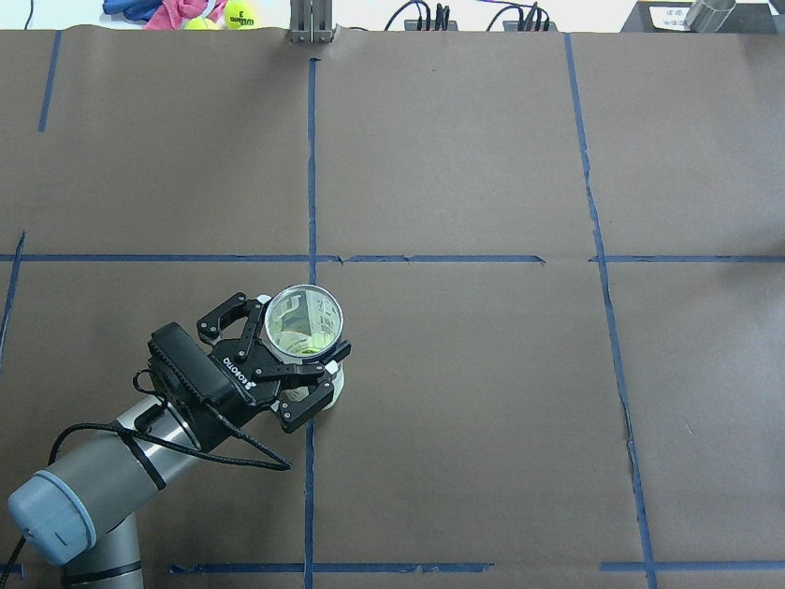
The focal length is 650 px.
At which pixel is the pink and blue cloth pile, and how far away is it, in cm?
(155, 14), 116.2 cm
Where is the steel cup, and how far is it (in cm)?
(704, 16), 107.8 cm
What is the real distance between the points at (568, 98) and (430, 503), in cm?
64.7
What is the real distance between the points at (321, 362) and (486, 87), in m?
0.606
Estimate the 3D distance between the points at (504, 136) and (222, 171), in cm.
42.2
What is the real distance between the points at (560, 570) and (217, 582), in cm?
39.7
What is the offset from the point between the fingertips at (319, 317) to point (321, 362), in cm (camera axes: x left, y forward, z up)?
-0.2, -3.8, -4.4
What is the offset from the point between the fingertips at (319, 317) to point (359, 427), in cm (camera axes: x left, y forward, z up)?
-4.9, 15.3, -13.3
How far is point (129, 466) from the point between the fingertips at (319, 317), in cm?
23.5
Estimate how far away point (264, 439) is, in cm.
81.4
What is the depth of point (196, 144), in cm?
96.9
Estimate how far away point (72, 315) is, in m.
0.864
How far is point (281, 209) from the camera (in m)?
0.929
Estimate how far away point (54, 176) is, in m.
0.939
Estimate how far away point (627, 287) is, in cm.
88.9
